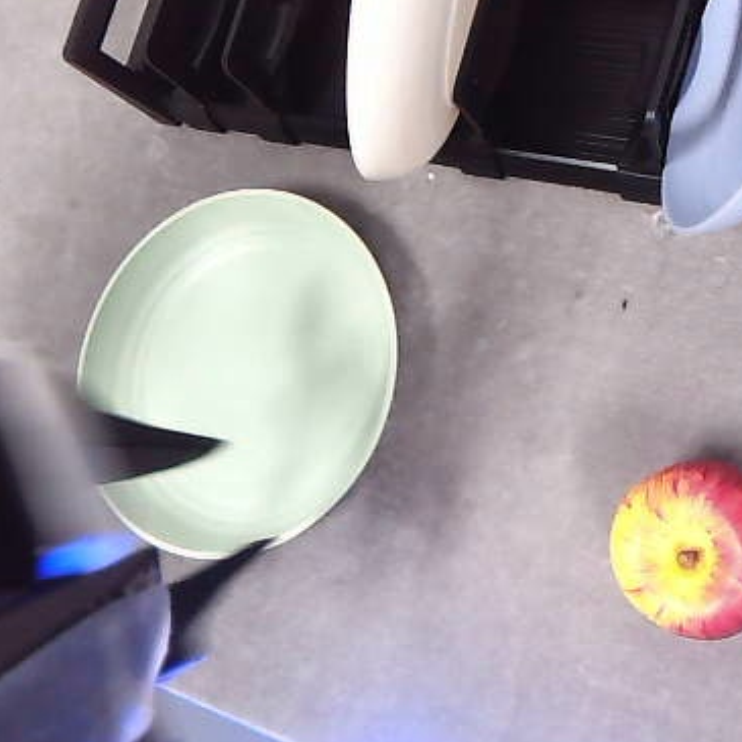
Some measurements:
Input: Approach-axis distance from fingertips to the apple located at (702,547), please. No need to be exact. Tell me briefly.
Output: Close to 19 cm.
Input: Along the gripper's forward direction, how far do the fingertips have left to the plate located at (244,324)? No need to be exact. Tell me briefly.
Output: 38 cm ahead.
Input: To grab the plate located at (244,324), do I steer left or right? Tell me briefly.
Output: Easy: left.
Input: Exercise: find the lateral displacement from the fingertips to the apple located at (702,547). No need to be exact. Tell me briefly.
Output: Close to 8 cm to the right.
